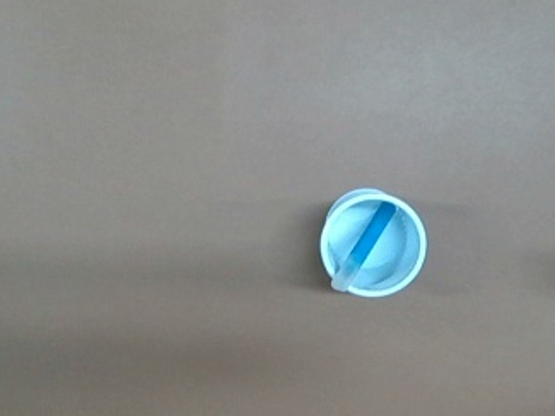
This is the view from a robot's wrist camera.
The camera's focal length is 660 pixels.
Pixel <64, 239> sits 27 inches from the camera.
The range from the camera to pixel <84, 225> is 27 inches.
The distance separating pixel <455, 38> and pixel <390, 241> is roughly 8 inches.
